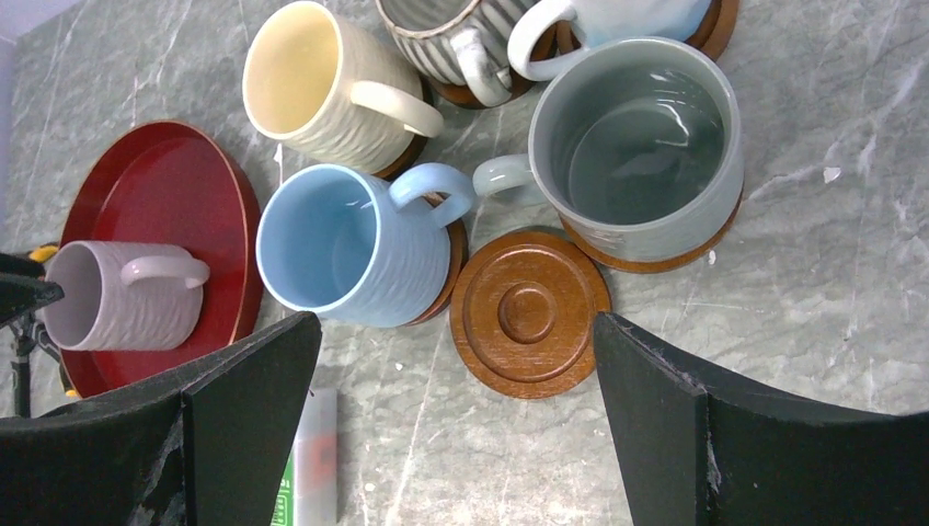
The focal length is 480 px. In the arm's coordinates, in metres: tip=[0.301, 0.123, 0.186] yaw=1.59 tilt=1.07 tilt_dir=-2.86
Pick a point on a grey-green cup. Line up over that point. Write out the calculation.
Grey-green cup: pixel (578, 98)
Spot straight below the gripper: (584, 324)
Gap right in the image ≈ 0.017 m
Gap up in the image ≈ 0.119 m
Image right, in the arm's axes = (cos(yaw), sin(yaw)) = (cos(1.59), sin(1.59)) = (-0.019, 1.000)
Image up, in the arm's axes = (-sin(yaw), cos(yaw)) = (-1.000, -0.019)
Move = gap right × image right + gap up × image up = 0.017 × (-0.019, 1.000) + 0.119 × (-1.000, -0.019) = (-0.119, 0.015) m
Goal = tip + move = (0.301, 0.123) + (-0.119, 0.015) = (0.182, 0.138) m
Distance to move = √((-0.119)² + 0.015²) = 0.120 m
Lined up before moving (within 0.02 m)? 0.120 ≥ 0.02, so no
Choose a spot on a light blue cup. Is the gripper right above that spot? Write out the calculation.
Light blue cup: pixel (353, 249)
Spot straight below the gripper: (584, 324)
Gap right in the image ≈ -0.171 m
Gap up in the image ≈ 0.058 m
Image right, in the arm's axes = (cos(yaw), sin(yaw)) = (cos(1.59), sin(1.59)) = (-0.019, 1.000)
Image up, in the arm's axes = (-sin(yaw), cos(yaw)) = (-1.000, -0.019)
Move = gap right × image right + gap up × image up = -0.171 × (-0.019, 1.000) + 0.058 × (-1.000, -0.019) = (-0.055, -0.172) m
Goal = tip + move = (0.301, 0.123) + (-0.055, -0.172) = (0.246, -0.049) m
Distance to move = √((-0.055)² + (-0.172)²) = 0.181 m
Lined up (within 0.02 m)? 0.181 ≥ 0.02, so no
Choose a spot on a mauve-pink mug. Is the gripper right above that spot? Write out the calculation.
Mauve-pink mug: pixel (130, 306)
Spot straight below the gripper: (584, 324)
Gap right in the image ≈ -0.363 m
Gap up in the image ≈ 0.017 m
Image right, in the arm's axes = (cos(yaw), sin(yaw)) = (cos(1.59), sin(1.59)) = (-0.019, 1.000)
Image up, in the arm's axes = (-sin(yaw), cos(yaw)) = (-1.000, -0.019)
Move = gap right × image right + gap up × image up = -0.363 × (-0.019, 1.000) + 0.017 × (-1.000, -0.019) = (-0.010, -0.363) m
Goal = tip + move = (0.301, 0.123) + (-0.010, -0.363) = (0.291, -0.240) m
Distance to move = √((-0.010)² + (-0.363)²) = 0.363 m
Lined up (within 0.02 m)? 0.363 ≥ 0.02, so no
